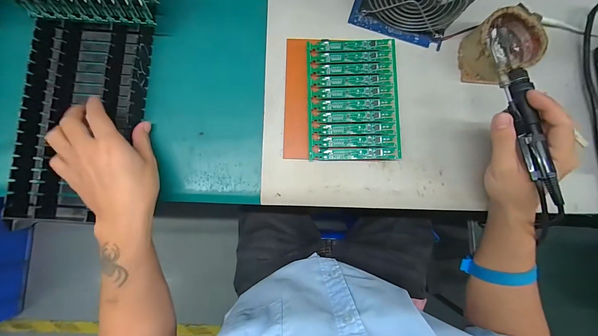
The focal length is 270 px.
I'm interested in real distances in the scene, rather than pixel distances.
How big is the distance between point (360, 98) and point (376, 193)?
0.428ft

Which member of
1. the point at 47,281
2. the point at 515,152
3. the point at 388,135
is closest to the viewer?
the point at 515,152

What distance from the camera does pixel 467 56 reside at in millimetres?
375

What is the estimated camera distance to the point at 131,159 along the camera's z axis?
12.06 inches

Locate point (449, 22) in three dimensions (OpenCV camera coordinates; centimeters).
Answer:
(19.2, -18.6, 34.7)

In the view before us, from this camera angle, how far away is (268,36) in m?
0.385

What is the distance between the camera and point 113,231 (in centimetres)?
29.5

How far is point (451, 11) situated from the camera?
330 mm

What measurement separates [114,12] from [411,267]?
650 millimetres

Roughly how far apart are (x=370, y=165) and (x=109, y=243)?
32.2cm

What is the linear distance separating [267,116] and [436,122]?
0.769ft

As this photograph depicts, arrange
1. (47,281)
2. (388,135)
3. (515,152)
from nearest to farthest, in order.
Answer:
(515,152) < (388,135) < (47,281)

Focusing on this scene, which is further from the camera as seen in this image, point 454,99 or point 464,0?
point 454,99

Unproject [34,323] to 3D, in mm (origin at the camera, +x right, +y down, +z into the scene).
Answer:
(-960, 567, 1001)

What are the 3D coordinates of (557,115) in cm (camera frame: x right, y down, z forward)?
(26.0, -5.3, 27.5)

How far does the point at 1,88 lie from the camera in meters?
0.394

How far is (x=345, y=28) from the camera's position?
393mm

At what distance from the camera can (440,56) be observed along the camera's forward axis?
0.389m

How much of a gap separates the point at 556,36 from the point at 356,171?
0.364 metres

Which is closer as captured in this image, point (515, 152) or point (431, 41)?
point (515, 152)

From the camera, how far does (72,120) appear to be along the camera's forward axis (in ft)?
1.014

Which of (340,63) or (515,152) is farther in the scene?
(340,63)

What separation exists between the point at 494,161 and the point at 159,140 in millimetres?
418
